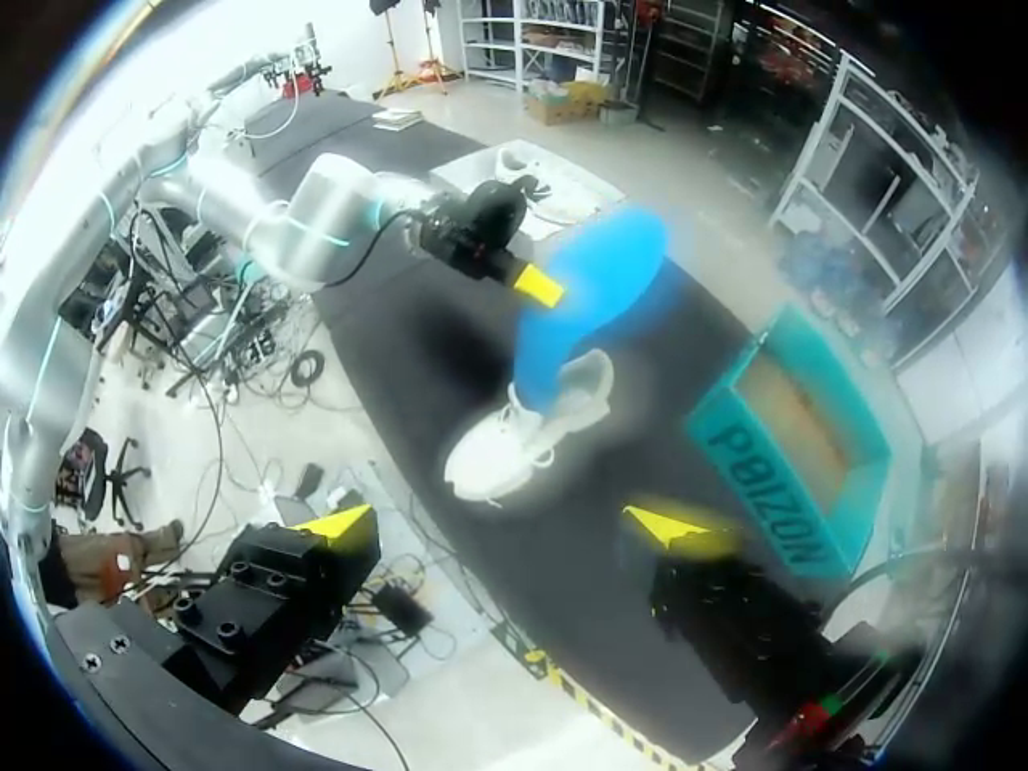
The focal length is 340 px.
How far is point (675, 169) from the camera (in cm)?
215.7
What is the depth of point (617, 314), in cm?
27.2
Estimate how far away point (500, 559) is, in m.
0.450
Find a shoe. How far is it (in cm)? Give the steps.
Location: (498, 456)
Edge pixels: (455, 491), (607, 357)
Span in pixels = √((607 - 455)² + (491 - 357)²) = 203 px
True span ≈ 27.2 cm
Distance = focal length × true span / span in pixels = 340 × 27.2 / 203 = 45.6 cm
